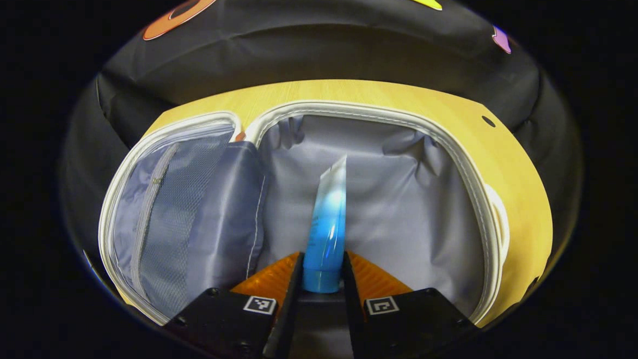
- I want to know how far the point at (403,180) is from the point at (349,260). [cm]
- I get 11.9 centimetres.
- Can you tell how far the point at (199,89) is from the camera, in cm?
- Around 32.0 centimetres.
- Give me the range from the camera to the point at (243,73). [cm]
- That's 31.5 centimetres.
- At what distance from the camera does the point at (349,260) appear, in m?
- The depth is 0.118 metres.
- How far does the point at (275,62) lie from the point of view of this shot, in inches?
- About 11.9 inches.
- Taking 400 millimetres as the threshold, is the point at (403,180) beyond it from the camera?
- no
